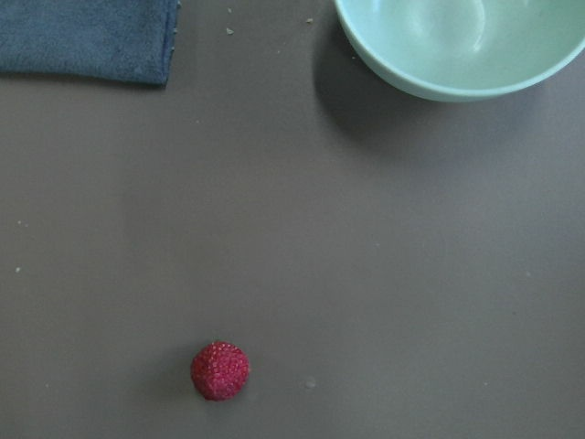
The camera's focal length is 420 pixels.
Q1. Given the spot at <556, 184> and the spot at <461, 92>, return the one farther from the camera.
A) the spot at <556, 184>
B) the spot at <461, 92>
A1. A

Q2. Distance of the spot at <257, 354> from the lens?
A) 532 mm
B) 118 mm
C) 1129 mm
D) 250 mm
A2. D

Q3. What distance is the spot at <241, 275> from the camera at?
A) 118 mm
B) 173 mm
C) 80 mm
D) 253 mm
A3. D

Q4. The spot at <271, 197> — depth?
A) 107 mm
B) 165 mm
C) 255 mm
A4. C

